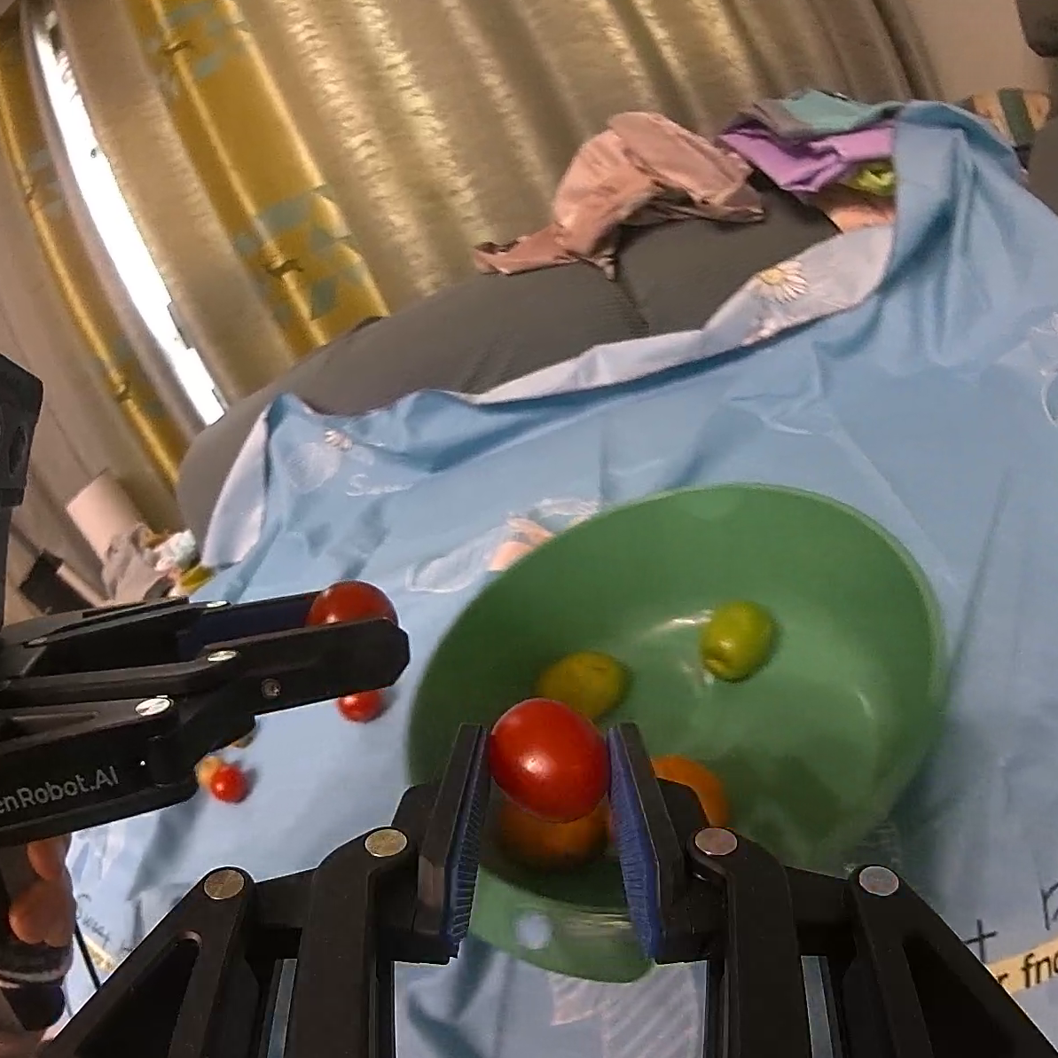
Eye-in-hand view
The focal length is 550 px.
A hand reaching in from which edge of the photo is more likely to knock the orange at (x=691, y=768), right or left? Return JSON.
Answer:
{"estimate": "right"}
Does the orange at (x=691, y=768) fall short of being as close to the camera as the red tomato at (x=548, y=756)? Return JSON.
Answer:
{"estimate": "yes"}
